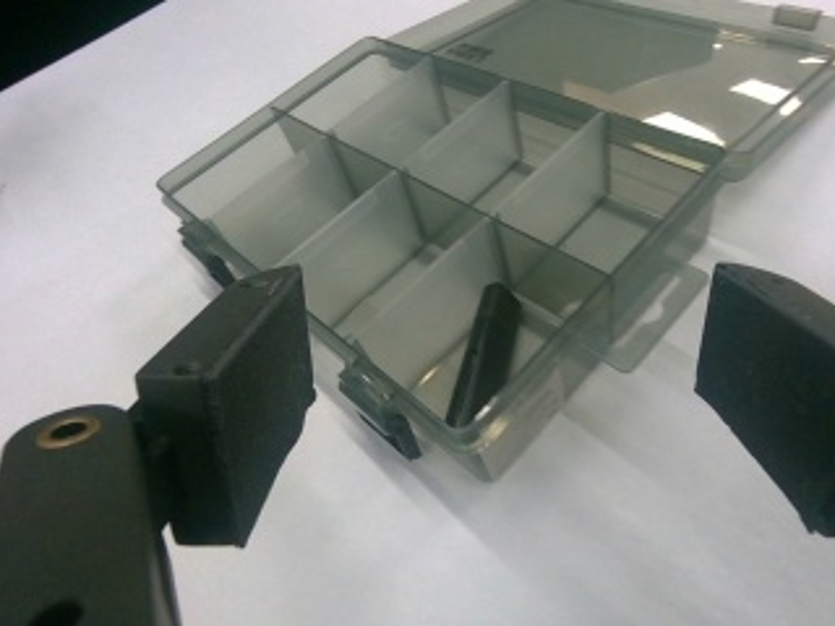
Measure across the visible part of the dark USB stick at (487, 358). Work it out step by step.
Actual size ~ 1.5 cm
Edges: (466, 353), (509, 364)
Apparent size = sqrt((509 - 466)**2 + (364 - 353)**2) = 44 px
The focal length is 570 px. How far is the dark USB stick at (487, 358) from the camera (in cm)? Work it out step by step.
Distance from the camera = focal length * actual size / apparent size = 570 * 1.5 / 44 = 19.4 cm
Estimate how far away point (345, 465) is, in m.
0.189
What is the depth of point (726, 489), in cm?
15.9
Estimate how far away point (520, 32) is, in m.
0.335
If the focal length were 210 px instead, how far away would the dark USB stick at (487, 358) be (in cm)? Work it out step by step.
Distance from the camera = focal length * actual size / apparent size = 210 * 1.5 / 44 = 7.2 cm
